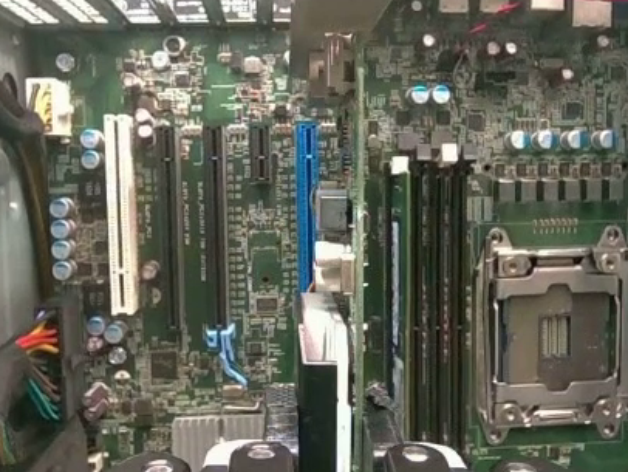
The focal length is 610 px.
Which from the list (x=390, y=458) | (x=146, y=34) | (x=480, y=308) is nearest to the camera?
(x=390, y=458)

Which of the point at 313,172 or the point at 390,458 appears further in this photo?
the point at 313,172

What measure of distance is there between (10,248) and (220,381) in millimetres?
108

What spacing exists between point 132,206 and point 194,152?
0.119 feet

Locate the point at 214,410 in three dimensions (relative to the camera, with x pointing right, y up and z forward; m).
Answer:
(-0.046, -0.080, 0.282)

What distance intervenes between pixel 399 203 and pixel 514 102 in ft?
0.248

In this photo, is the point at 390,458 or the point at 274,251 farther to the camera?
the point at 274,251

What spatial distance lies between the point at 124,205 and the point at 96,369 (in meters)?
0.077

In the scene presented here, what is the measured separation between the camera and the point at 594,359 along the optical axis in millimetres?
292

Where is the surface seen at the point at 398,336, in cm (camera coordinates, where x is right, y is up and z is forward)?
(3.7, -4.4, 27.0)

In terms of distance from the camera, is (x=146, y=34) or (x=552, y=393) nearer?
(x=146, y=34)

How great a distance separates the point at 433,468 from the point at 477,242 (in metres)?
0.187

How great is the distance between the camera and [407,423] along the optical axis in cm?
27.8

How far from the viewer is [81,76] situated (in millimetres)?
263

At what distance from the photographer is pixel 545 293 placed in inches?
11.26

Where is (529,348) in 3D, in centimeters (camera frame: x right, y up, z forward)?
(10.1, -5.3, 28.8)

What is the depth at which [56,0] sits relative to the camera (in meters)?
0.216

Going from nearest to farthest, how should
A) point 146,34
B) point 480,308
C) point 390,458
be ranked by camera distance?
point 390,458
point 146,34
point 480,308

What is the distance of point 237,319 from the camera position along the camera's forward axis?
27.9 centimetres

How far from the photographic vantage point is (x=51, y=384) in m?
0.249

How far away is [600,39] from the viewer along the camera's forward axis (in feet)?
0.880

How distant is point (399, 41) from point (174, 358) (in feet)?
0.578

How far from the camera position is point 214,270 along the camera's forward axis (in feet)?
0.903
